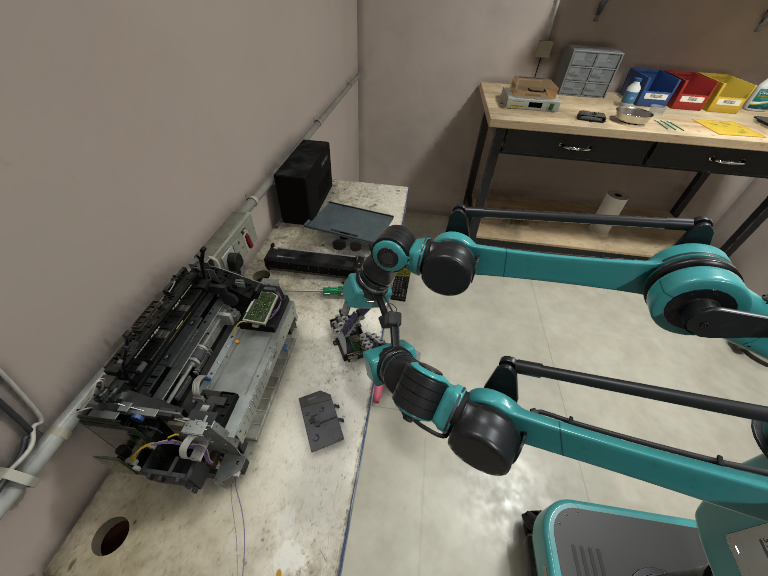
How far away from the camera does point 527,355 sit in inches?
65.67

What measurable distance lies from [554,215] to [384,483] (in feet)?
3.695

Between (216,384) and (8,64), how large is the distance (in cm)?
47.1

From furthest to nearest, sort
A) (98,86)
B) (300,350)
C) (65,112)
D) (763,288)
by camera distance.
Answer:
(763,288)
(300,350)
(98,86)
(65,112)

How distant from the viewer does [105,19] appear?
1.511 feet

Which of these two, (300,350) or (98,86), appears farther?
(300,350)

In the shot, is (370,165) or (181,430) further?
(370,165)

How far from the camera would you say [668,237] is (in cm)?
203.3

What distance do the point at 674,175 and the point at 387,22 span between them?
1.996 meters

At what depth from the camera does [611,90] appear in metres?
1.883

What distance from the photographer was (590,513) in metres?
0.983

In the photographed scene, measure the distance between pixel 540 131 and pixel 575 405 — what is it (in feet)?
4.075

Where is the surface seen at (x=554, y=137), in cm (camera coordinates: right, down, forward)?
(78.3, -69.2, 154.4)

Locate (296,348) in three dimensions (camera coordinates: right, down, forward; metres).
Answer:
(-0.194, 0.134, 0.745)

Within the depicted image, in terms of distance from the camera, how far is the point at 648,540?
0.941 m

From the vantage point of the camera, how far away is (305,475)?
1.846 ft

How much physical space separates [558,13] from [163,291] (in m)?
2.182

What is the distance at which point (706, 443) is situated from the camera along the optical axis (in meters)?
1.387

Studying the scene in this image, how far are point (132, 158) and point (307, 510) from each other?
0.619 m

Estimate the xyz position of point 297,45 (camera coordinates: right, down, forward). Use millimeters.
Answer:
(-282, -791, 1096)

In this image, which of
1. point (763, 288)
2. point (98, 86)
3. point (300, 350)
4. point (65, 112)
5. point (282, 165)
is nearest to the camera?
point (65, 112)

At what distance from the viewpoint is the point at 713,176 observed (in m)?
2.116

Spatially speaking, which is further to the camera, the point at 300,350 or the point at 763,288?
the point at 763,288
